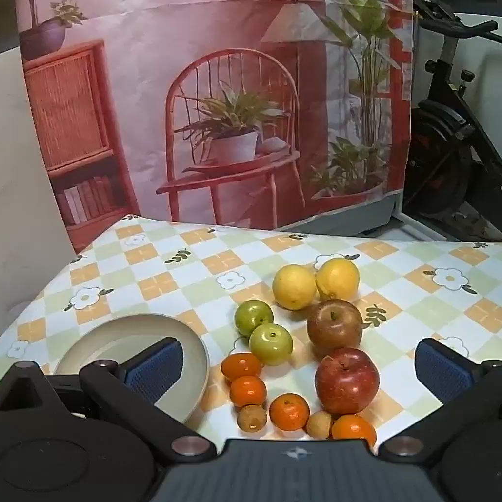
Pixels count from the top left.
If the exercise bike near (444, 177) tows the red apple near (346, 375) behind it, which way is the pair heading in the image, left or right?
right

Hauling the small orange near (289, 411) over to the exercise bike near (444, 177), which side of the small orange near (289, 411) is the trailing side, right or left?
left

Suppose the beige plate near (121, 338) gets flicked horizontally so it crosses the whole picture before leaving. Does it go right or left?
right

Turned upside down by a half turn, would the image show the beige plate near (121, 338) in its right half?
yes

